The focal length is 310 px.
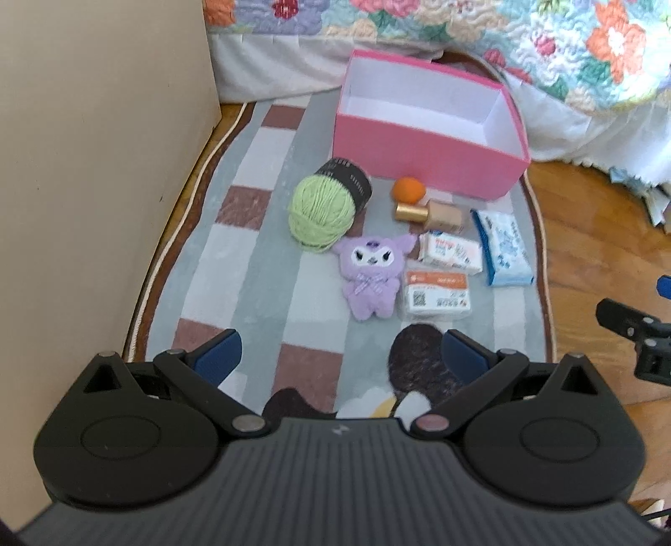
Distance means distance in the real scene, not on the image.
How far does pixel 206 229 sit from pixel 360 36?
1.429 feet

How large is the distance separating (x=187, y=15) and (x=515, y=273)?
570 millimetres

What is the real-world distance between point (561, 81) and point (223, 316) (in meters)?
0.648

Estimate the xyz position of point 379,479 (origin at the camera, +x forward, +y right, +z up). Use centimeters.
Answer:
(4.5, 0.7, -3.8)

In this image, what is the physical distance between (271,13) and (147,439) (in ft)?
1.880

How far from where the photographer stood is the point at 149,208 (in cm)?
34.0

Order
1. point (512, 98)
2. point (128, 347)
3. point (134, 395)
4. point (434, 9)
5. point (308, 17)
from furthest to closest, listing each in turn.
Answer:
point (512, 98) → point (308, 17) → point (434, 9) → point (128, 347) → point (134, 395)

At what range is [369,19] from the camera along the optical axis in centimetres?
44.6

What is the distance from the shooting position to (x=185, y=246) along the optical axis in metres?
0.381

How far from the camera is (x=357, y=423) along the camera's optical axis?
6.0 cm

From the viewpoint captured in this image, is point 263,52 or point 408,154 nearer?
point 408,154

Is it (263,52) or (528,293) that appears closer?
(528,293)

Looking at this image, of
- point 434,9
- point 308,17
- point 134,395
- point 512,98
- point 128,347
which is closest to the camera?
point 134,395

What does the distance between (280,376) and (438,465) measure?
0.990 feet

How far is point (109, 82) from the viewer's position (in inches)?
8.05

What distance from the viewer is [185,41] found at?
305 millimetres

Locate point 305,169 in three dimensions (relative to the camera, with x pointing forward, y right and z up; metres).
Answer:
(0.455, -0.049, 0.136)

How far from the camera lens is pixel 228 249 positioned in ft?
1.262

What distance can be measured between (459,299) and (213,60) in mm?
543

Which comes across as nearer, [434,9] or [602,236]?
[434,9]

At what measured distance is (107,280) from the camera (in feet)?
0.900

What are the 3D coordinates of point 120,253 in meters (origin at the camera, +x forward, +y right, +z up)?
(0.294, -0.247, 0.007)

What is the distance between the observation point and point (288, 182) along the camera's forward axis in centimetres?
44.0
